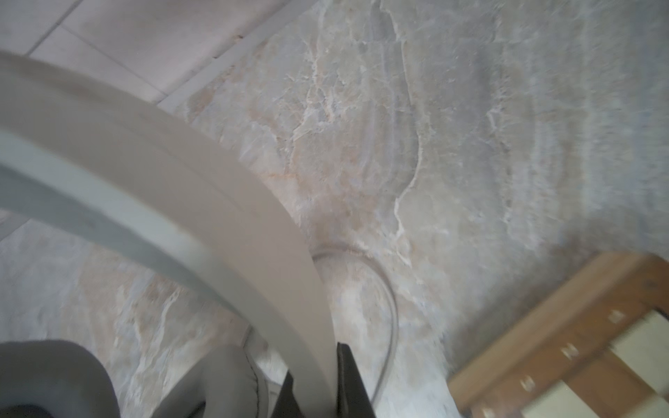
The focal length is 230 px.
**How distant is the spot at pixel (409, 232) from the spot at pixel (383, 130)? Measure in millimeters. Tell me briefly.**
Just about 75 millimeters.

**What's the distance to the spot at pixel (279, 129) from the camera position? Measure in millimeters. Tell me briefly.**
Estimated at 201 millimeters.

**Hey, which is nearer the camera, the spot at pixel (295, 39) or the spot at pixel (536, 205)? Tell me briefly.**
The spot at pixel (536, 205) is the nearer one.

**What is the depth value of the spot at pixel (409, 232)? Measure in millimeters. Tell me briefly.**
170 millimeters, roughly.

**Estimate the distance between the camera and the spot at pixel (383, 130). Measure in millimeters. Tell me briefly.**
The depth is 177 millimeters.

